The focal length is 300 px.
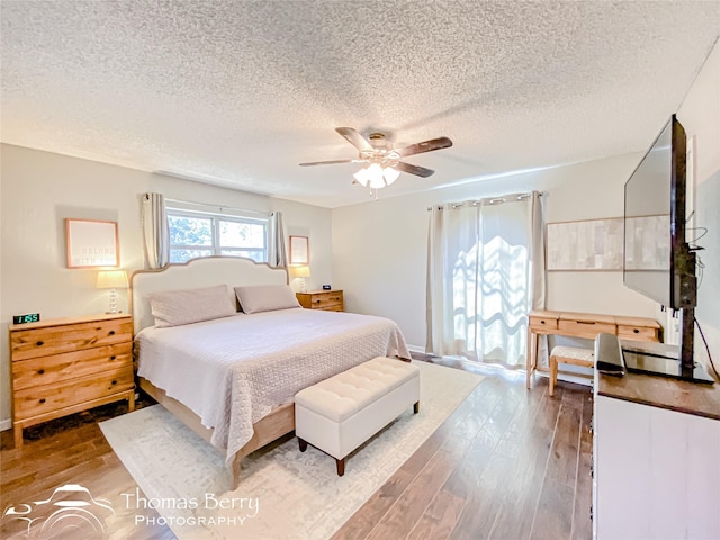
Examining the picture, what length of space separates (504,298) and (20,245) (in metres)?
4.95

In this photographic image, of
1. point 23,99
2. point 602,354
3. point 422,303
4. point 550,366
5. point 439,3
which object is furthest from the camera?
point 422,303

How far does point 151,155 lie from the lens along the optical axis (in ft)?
9.44

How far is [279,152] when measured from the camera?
2.81 meters

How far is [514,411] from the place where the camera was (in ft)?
8.86

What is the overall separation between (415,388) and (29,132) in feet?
12.3

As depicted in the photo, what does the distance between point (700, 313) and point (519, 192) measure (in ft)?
7.40

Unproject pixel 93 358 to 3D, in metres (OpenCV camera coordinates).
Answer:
(-2.34, 0.78, 2.61)

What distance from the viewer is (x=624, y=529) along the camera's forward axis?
1144mm

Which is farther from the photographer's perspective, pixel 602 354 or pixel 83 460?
pixel 83 460

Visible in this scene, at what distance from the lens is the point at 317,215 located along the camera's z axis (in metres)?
5.41

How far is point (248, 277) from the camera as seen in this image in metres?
4.20

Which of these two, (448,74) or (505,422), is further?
(505,422)

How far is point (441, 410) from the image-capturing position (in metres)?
2.76

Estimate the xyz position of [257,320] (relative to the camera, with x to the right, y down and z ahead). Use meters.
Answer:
(-1.16, 0.57, 3.35)

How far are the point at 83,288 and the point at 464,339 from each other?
439 cm

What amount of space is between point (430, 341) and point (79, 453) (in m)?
3.83

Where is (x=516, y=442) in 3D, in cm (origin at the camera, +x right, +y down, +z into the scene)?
(119, 131, 224)

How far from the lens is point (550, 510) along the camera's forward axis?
5.36ft

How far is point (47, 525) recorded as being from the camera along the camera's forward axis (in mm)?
1576

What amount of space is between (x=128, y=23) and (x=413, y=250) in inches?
151

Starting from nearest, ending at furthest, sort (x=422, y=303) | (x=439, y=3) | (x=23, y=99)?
(x=439, y=3), (x=23, y=99), (x=422, y=303)

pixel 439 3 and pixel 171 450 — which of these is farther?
pixel 171 450
